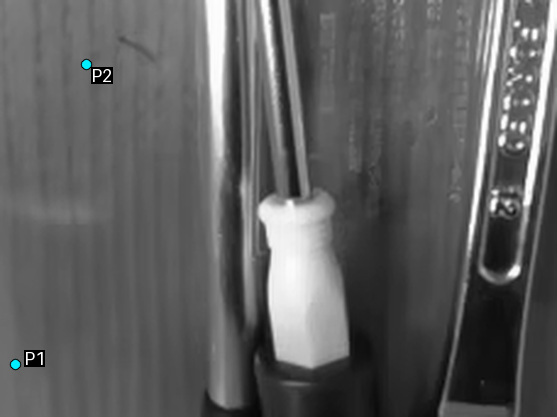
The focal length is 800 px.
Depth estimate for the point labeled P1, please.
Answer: Roughly 14.5 cm.
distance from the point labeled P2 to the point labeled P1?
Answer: Just about 5.8 cm.
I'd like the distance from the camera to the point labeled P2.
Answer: Looks like 12.7 cm.
